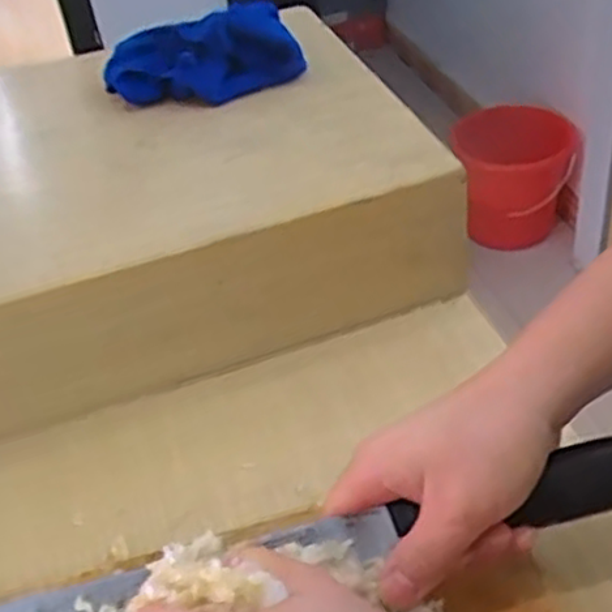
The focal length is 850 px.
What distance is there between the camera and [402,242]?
529 mm

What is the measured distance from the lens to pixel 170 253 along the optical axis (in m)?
0.475

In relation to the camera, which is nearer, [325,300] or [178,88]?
[325,300]

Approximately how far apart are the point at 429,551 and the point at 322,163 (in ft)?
0.862

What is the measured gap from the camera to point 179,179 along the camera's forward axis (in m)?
0.527

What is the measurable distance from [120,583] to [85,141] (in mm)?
317

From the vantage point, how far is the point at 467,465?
0.343 meters

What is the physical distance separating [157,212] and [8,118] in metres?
0.172

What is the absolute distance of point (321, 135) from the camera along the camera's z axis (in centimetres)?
55.2

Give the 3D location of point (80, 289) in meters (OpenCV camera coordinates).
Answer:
(-0.122, -0.009, 0.468)

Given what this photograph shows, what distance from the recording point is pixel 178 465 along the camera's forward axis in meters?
0.488

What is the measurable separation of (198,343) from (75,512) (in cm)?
11.9

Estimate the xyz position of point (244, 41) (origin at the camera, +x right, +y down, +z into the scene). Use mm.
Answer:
(-43, -186, 593)

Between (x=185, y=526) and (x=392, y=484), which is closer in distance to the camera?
(x=392, y=484)

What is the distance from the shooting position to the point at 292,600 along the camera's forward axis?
0.312 metres

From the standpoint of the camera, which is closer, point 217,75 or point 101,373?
point 101,373

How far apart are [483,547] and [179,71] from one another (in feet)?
1.282

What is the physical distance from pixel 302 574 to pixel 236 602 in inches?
1.07

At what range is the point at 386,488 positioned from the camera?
36.0 centimetres

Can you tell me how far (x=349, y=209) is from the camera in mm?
496

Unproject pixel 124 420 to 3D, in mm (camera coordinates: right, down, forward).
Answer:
(-109, 69, 521)

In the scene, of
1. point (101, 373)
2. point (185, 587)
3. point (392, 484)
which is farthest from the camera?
point (101, 373)

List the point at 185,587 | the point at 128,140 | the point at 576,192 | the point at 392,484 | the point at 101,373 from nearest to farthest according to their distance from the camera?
the point at 185,587, the point at 392,484, the point at 101,373, the point at 128,140, the point at 576,192
